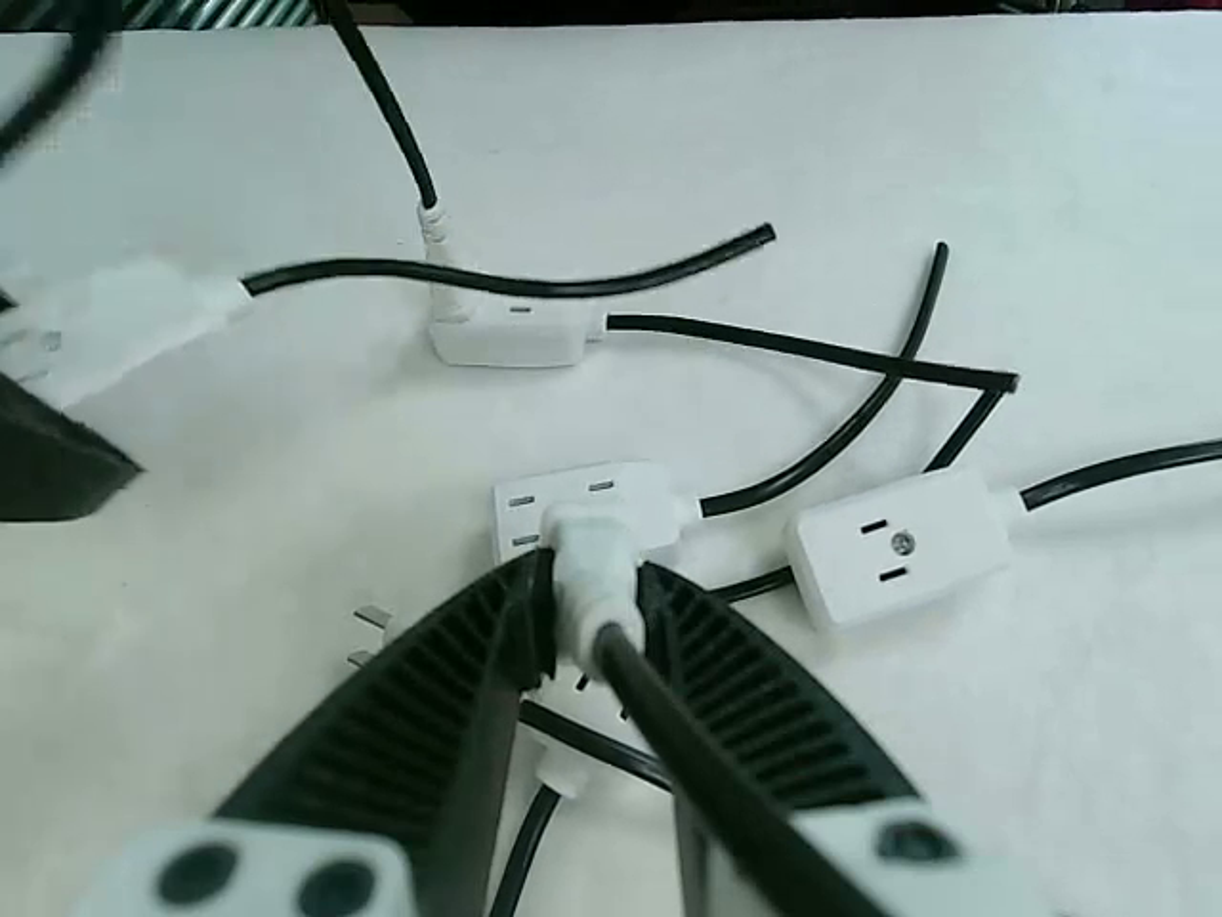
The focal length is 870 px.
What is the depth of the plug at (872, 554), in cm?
21.2
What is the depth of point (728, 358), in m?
0.272
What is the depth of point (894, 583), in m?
0.208
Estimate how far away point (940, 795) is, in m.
0.199
